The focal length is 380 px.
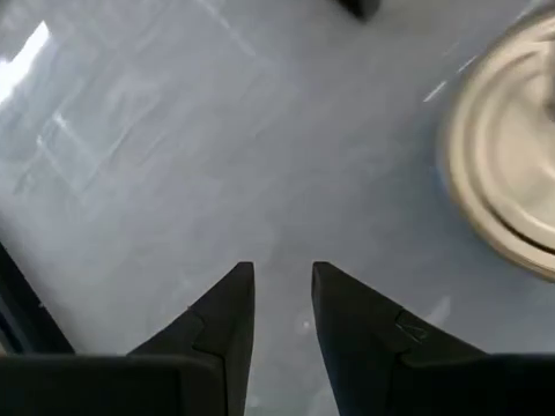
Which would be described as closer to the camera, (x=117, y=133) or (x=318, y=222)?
(x=318, y=222)

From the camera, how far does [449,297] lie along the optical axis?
16.1cm

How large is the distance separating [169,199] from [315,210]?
77 millimetres

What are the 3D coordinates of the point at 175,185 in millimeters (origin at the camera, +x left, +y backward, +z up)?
(54, -193, 12)

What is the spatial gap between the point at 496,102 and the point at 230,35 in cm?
12.3

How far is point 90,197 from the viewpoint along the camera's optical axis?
8.14 inches

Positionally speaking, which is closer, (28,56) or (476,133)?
(476,133)

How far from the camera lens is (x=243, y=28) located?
0.601ft

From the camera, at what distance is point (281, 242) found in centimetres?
17.9

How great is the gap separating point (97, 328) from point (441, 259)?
184 mm

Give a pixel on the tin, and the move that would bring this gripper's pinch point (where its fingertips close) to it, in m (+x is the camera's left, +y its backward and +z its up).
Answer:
(541, 173), offset (-0.078, -0.009, 0.031)

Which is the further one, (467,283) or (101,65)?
(101,65)

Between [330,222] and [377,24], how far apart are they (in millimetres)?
89

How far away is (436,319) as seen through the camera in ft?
0.531

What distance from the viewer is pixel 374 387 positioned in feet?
0.218

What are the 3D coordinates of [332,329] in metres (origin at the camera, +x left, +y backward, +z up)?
(-0.012, -0.087, -0.028)

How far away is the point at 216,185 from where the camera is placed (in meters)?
0.187

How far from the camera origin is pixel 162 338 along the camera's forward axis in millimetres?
62
